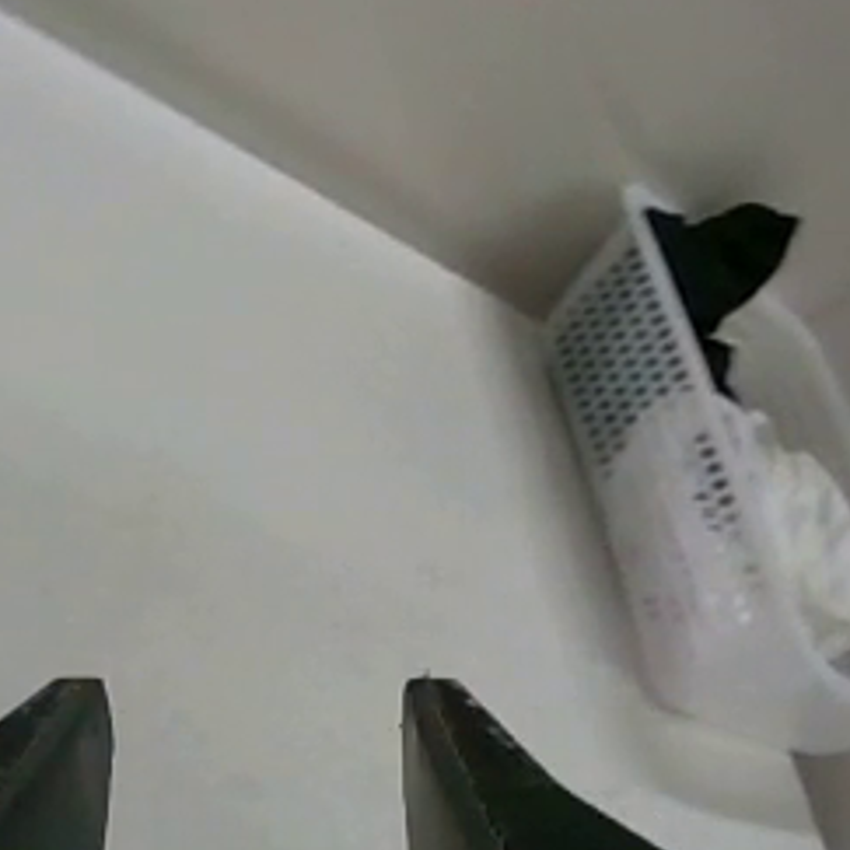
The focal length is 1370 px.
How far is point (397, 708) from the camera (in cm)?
58.6
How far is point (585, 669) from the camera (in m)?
0.722
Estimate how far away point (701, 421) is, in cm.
74.6
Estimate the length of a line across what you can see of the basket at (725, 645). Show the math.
Real size: about 33.3 cm
Edge pixels: (616, 235), (840, 751)
Apparent size = sqrt((840 - 616)^2 + (751 - 235)^2) = 563 px
